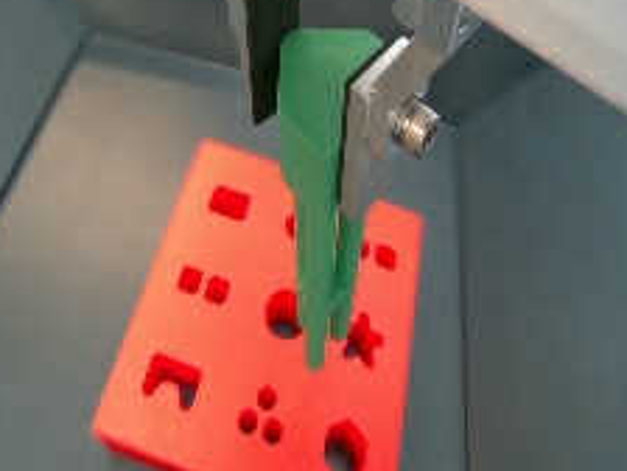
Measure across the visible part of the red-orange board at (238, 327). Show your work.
Actual span ~ 22.6 cm
Endpoints: (144, 292), (404, 389)
Apparent span = sqrt((404 - 144)**2 + (389 - 292)**2) = 278 px
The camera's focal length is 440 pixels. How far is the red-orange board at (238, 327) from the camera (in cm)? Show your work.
Depth = focal length * actual span / apparent span = 440 * 22.6 / 278 = 35.8 cm
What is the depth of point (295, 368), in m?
0.357
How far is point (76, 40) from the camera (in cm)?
55.0
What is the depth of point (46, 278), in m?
0.422
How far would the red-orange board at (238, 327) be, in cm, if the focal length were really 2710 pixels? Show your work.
Depth = focal length * actual span / apparent span = 2710 * 22.6 / 278 = 220.3 cm
